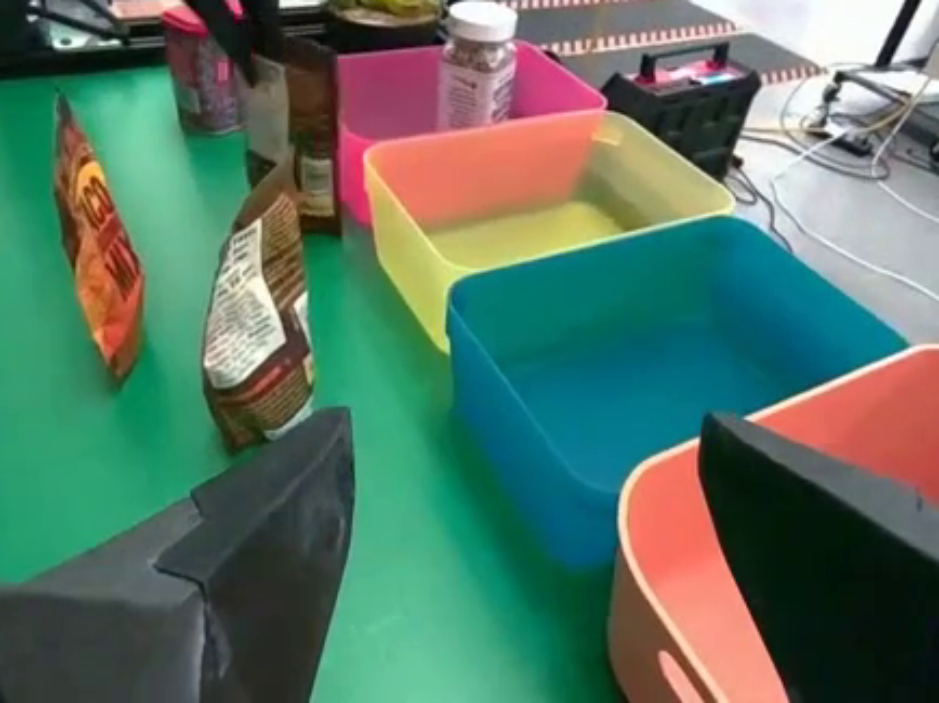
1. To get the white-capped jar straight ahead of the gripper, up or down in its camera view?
Up, in the camera frame.
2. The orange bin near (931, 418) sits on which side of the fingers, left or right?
From what I can see, right.
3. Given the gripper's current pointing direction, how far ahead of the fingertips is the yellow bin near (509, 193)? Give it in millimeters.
371 mm forward.
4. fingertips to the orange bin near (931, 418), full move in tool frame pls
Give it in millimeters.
Move 190 mm right, 92 mm down and 173 mm forward.
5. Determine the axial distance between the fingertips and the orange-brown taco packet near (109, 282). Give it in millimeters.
197 mm forward.
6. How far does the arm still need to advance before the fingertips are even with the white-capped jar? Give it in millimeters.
That'd be 397 mm.
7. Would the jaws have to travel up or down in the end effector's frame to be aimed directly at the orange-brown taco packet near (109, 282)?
Move the gripper down.
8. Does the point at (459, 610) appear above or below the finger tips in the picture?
The point at (459, 610) appears below the finger tips in the picture.
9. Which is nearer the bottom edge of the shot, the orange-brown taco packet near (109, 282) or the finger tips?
The finger tips are closer to the bottom edge than the orange-brown taco packet near (109, 282).
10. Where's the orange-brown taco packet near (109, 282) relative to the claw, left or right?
Left, that's it.
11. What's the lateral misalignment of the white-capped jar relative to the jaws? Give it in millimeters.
Just about 3 mm left.
